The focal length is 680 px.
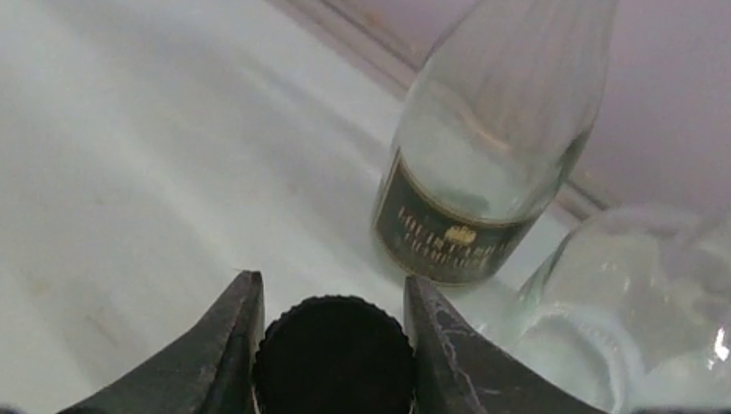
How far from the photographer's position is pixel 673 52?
40.4 centimetres

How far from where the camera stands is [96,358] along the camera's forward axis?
0.359m

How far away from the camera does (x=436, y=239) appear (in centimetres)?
32.6

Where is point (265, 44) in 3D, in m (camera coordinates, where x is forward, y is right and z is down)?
(0.481, -0.072, -0.116)

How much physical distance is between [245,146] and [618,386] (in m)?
0.271

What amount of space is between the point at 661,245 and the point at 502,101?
0.078m

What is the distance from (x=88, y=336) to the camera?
1.193 feet

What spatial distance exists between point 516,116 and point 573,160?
0.044 m

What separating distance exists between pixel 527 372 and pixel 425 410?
0.020 meters

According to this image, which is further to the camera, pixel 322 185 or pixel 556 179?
pixel 322 185

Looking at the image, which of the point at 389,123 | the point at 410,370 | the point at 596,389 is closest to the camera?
the point at 410,370

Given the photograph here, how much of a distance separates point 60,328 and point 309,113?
0.672 feet

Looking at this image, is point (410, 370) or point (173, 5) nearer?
point (410, 370)

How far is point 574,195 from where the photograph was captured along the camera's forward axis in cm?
49.5

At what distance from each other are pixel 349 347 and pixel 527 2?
0.158 m

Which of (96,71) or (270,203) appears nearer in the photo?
(270,203)

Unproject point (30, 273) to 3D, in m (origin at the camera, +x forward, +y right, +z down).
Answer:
(0.376, -0.190, 0.038)

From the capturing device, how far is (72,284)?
37.6 centimetres

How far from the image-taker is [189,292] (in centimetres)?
38.4

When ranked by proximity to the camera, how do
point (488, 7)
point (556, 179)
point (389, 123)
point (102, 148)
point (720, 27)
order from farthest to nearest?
point (389, 123) → point (102, 148) → point (720, 27) → point (556, 179) → point (488, 7)

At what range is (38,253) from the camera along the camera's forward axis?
0.382 metres

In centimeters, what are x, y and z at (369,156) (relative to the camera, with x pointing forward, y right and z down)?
(44.6, 0.2, -3.4)

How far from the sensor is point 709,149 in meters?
0.431
